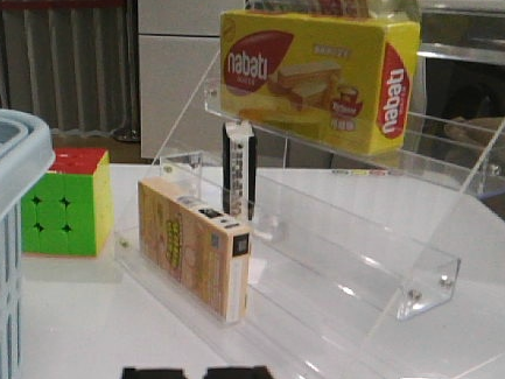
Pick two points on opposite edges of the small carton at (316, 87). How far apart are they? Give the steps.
Physical span ≈ 9.3 cm
Edge pixels: (313, 139), (321, 16)
Span in the image = √((321 − 313)² + (139 − 16)²) = 123 px
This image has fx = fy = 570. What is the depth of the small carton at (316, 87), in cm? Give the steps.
Depth = focal length × physical span ÷ span in the image = 570 × 9.3 ÷ 123 = 43.1 cm
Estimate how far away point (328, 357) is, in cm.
45.0
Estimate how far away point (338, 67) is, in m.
0.435
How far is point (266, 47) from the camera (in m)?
0.500
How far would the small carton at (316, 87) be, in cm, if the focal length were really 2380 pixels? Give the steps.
Depth = focal length × physical span ÷ span in the image = 2380 × 9.3 ÷ 123 = 180.0 cm
